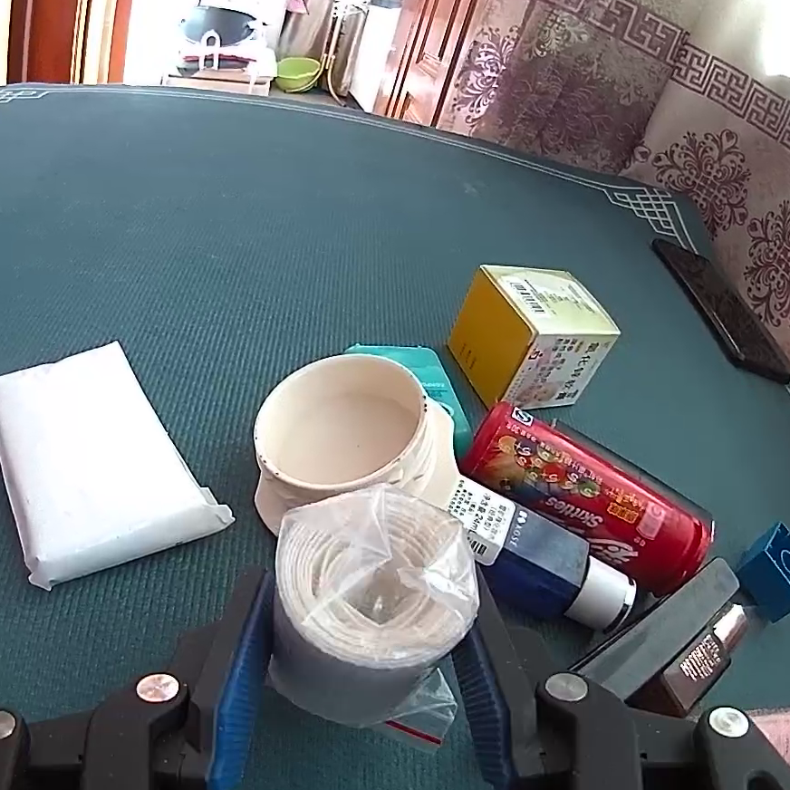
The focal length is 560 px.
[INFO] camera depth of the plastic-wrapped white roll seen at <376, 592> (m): 0.093
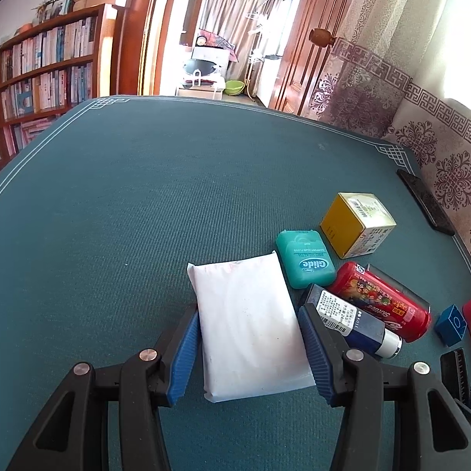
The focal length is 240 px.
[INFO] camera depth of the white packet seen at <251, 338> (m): 0.104
